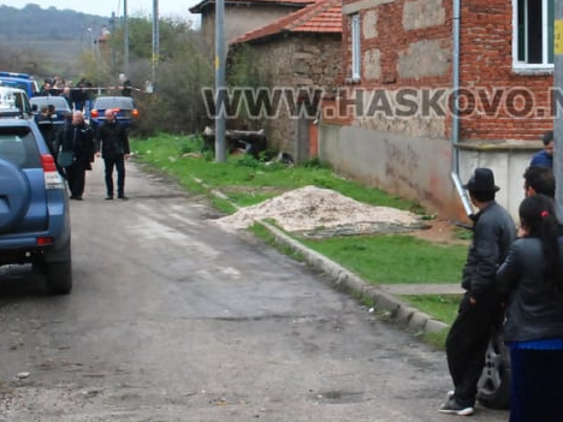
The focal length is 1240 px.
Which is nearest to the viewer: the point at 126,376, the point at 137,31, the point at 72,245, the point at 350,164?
the point at 126,376

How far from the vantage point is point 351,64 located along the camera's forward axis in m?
26.4

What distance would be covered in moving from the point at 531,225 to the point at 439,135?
14.1 meters

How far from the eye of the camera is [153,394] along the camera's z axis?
925 cm

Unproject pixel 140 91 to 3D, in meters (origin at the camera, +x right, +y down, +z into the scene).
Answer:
(-5.81, -4.93, 52.41)

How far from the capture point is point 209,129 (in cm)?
3850

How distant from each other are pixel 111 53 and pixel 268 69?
158ft

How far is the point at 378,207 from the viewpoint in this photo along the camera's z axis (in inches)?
823

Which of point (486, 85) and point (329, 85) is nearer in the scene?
point (486, 85)

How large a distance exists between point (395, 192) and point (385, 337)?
468 inches

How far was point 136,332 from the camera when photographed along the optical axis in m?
11.8

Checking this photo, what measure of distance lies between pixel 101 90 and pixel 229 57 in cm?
2316

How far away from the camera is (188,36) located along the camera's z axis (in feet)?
188

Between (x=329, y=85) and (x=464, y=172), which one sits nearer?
(x=464, y=172)

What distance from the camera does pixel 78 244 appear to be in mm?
18243

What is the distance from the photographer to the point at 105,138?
24.7m

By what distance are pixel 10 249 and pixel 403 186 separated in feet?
35.1

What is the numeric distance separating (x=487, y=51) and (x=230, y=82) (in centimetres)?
1860

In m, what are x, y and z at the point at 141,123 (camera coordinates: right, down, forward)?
(-5.43, -3.42, 49.39)

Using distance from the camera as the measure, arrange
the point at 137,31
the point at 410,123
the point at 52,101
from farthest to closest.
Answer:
the point at 137,31 → the point at 52,101 → the point at 410,123

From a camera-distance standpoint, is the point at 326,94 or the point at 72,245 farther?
the point at 326,94

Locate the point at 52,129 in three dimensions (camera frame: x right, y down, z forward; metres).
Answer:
(-3.91, -1.40, 21.87)

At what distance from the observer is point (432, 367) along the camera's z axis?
33.3 feet
